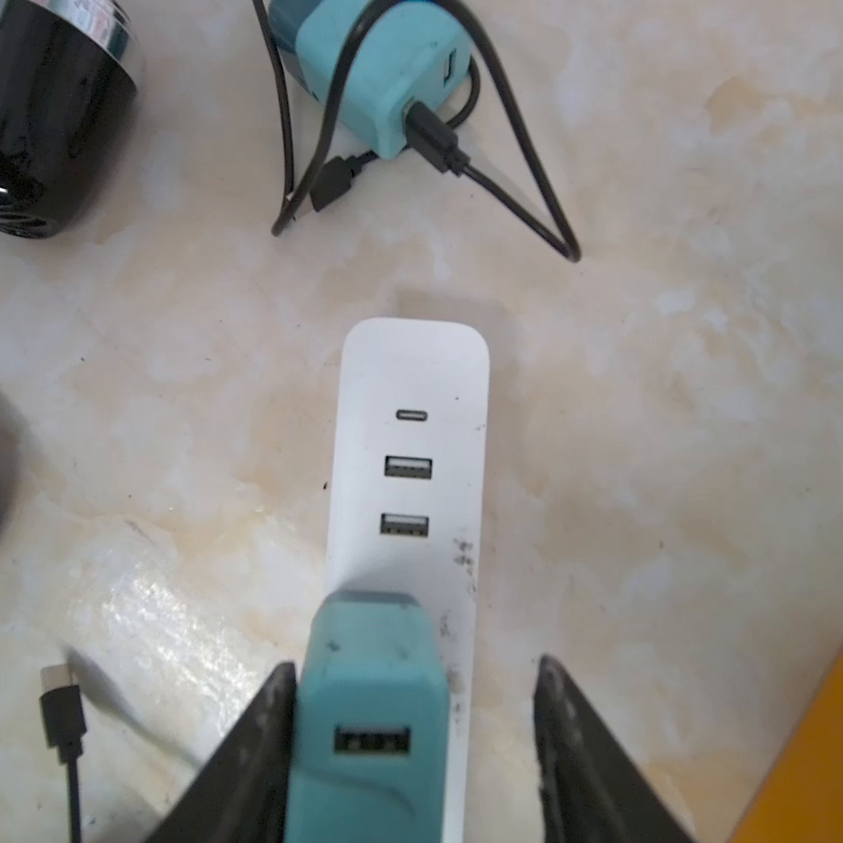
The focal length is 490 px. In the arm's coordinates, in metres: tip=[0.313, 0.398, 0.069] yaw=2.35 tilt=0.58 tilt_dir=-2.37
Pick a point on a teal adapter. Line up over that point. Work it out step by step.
Teal adapter: at (339, 796)
Going straight down, the gripper lands at: (419, 695)
Offset right in the picture ≈ -0.013 m
Offset up in the picture ≈ -0.007 m
Picture right, in the arm's axes = (cos(yaw), sin(yaw)) = (cos(2.35), sin(2.35)) = (-0.703, 0.711)
Picture up, in the arm's axes = (-sin(yaw), cos(yaw)) = (-0.711, -0.703)
Move = offset right * picture right + offset up * picture up = -0.013 * (-0.703, 0.711) + (-0.007) * (-0.711, -0.703) = (0.014, -0.004) m
New position = tip + move = (0.313, 0.398) + (0.014, -0.004) = (0.327, 0.394) m
Distance to move = sqrt(0.014^2 + (-0.004)^2) = 0.015 m
Lined up before the move (within 0.02 m)? 0.015 < 0.02, so yes
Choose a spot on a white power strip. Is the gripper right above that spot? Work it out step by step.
White power strip: at (416, 367)
Going straight down, the gripper lands at: (419, 695)
Offset right in the picture ≈ -0.001 m
Offset up in the picture ≈ 0.066 m
Picture right, in the arm's axes = (cos(yaw), sin(yaw)) = (cos(2.35), sin(2.35)) = (-0.703, 0.711)
Picture up, in the arm's axes = (-sin(yaw), cos(yaw)) = (-0.711, -0.703)
Move = offset right * picture right + offset up * picture up = -0.001 * (-0.703, 0.711) + 0.066 * (-0.711, -0.703) = (-0.046, -0.047) m
New position = tip + move = (0.313, 0.398) + (-0.046, -0.047) = (0.267, 0.351) m
Distance to move = sqrt((-0.046)^2 + (-0.047)^2) = 0.066 m
Lined up (within 0.02 m)? 0.066 >= 0.02, so no
